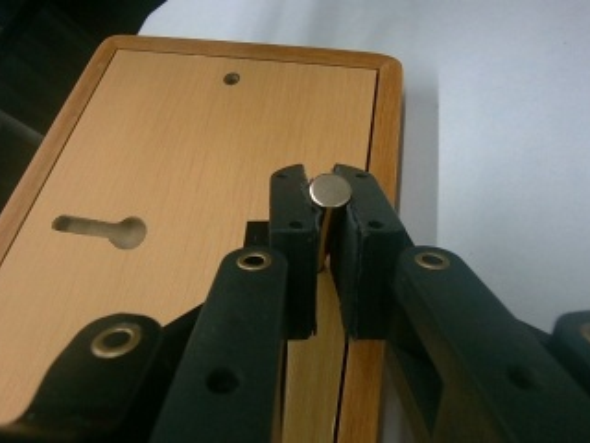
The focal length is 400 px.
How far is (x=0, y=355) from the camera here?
0.340ft

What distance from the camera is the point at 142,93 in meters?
0.149

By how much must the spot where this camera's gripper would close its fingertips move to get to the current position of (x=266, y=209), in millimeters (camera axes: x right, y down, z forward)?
(-13, 1, 15)

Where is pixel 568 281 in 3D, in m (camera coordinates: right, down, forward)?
(0.070, 0.015, 0.101)

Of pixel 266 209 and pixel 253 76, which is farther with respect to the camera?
pixel 253 76

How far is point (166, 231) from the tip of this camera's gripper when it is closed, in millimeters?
45

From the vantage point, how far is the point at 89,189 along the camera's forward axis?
12.8cm

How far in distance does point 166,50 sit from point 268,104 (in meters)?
0.051

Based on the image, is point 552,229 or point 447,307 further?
point 552,229

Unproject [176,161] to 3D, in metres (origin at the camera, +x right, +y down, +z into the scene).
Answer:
(-0.040, -0.020, 0.134)

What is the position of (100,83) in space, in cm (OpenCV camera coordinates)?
(-7.4, -5.2, 15.1)

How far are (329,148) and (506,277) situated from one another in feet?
0.216

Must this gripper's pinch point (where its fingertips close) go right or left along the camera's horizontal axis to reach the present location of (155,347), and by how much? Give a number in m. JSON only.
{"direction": "left", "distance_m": 0.024}

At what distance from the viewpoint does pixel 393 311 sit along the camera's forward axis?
8.1 cm

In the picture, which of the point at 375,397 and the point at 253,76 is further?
the point at 253,76

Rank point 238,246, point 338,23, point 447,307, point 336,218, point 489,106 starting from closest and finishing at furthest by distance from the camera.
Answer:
point 447,307
point 336,218
point 238,246
point 489,106
point 338,23

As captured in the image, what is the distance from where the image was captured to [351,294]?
86 millimetres

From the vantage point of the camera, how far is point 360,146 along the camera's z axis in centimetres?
13.3

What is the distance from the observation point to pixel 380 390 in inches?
4.08

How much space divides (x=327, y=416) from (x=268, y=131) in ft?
0.295

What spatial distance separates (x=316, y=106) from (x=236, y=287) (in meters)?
0.094

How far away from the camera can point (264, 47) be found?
0.158 meters

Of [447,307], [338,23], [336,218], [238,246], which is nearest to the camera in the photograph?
[447,307]

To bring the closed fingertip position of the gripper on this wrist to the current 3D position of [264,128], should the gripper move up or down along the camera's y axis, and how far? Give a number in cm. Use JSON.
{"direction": "up", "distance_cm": 2.8}

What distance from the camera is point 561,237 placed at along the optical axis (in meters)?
0.107

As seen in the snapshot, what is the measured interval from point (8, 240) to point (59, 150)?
0.115ft

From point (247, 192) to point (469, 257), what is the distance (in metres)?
0.070
